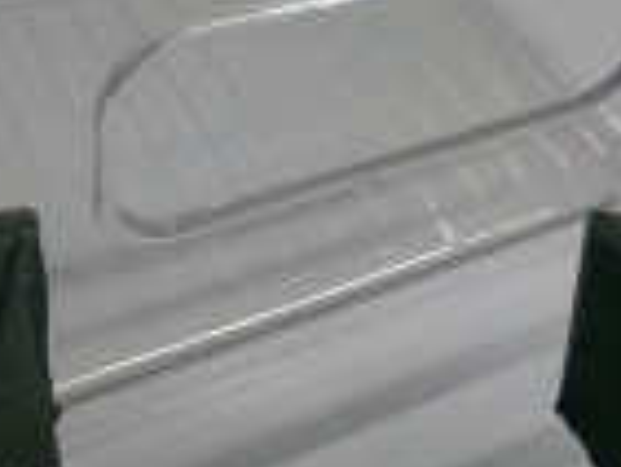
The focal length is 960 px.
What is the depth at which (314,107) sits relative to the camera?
0.643 feet

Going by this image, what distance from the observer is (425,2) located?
0.734 ft

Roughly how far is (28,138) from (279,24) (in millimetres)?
118

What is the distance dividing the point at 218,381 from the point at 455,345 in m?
0.04

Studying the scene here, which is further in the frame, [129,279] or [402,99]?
[402,99]

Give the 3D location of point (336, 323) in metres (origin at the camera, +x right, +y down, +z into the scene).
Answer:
(0.004, 0.016, 0.166)

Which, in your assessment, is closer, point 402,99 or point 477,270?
point 477,270

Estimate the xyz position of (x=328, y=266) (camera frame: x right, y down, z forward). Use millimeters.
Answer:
(3, 6, 172)

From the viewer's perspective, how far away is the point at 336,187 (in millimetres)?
182

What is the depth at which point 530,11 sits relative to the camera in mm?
231

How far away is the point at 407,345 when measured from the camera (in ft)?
0.54

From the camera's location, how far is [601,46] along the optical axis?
0.23 meters

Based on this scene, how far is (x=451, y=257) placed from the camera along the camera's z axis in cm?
17.8

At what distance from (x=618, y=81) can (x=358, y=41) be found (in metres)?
0.07

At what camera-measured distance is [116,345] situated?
0.507 ft

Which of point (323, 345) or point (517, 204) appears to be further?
point (517, 204)

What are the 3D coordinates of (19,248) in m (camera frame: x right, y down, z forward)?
(-0.029, 0.002, 0.094)

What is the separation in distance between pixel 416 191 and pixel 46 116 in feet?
0.33

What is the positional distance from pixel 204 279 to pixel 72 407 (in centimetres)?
3.3

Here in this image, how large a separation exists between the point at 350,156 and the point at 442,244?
2.6 centimetres

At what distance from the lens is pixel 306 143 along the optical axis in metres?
0.19
